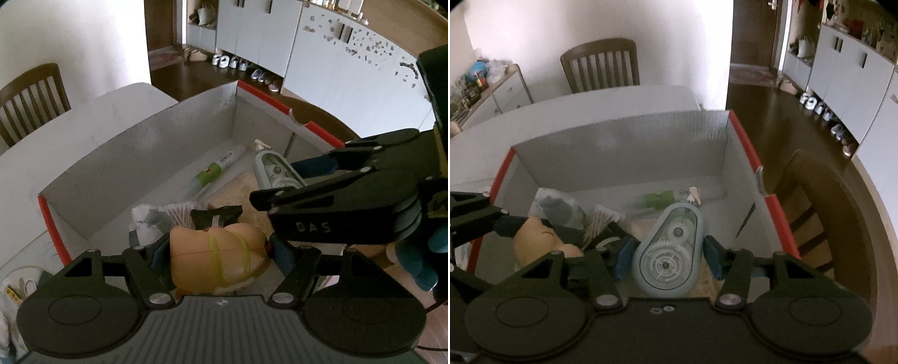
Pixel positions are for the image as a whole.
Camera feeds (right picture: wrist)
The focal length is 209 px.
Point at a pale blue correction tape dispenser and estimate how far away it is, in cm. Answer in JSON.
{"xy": [670, 254], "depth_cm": 13.3}
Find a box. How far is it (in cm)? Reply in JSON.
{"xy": [623, 140], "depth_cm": 23.1}
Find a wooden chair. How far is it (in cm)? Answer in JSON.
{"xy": [601, 67], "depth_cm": 98.6}
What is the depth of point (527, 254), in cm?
11.9
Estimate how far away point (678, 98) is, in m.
0.432
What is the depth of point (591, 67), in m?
0.974
